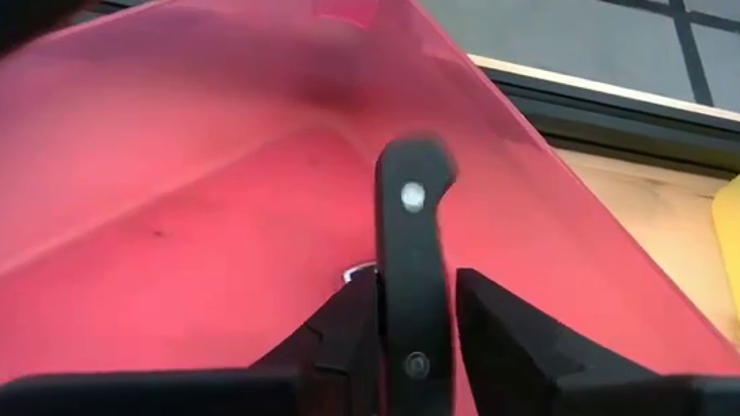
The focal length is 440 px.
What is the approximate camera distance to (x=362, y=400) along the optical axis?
7.3 centimetres

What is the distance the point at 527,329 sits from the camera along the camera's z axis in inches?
2.85

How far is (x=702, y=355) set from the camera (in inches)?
3.95

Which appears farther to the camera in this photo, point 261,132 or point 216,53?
point 261,132

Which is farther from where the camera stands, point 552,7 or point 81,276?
point 552,7

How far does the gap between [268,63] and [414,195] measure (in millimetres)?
82

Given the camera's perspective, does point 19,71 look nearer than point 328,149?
Yes

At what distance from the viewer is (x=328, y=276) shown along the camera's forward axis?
15.0 centimetres

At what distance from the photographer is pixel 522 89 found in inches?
7.23

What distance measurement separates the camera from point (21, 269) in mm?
136

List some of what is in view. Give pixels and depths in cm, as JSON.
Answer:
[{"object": "black-handled knife", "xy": [411, 238], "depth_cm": 9.7}]

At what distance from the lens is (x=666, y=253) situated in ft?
0.593

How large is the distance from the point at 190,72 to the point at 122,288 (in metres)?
0.070

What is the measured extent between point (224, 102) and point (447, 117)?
78 mm

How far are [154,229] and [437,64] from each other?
0.342 ft

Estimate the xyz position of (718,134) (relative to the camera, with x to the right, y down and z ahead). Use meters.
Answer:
(0.157, -0.033, 0.193)

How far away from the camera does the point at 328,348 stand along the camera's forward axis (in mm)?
66

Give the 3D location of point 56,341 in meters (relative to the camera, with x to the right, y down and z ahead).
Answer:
(-0.091, 0.039, 0.129)
